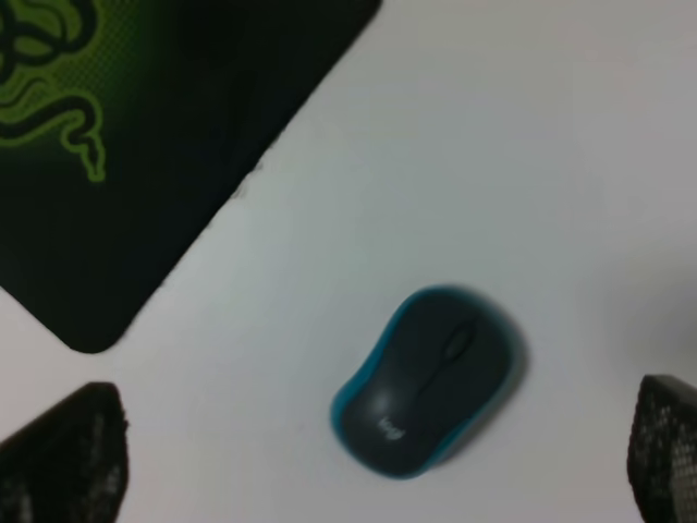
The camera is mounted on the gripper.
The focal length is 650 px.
In the real scene, pixel <106, 207> and pixel <655, 320> are separated by 275 millimetres, point to point.
When pixel <106, 207> and pixel <670, 215> are compared by camera distance, the farther is pixel <106, 207>.
Along the depth axis, pixel <207, 72> lies beyond pixel <693, 435> by 230 millimetres.
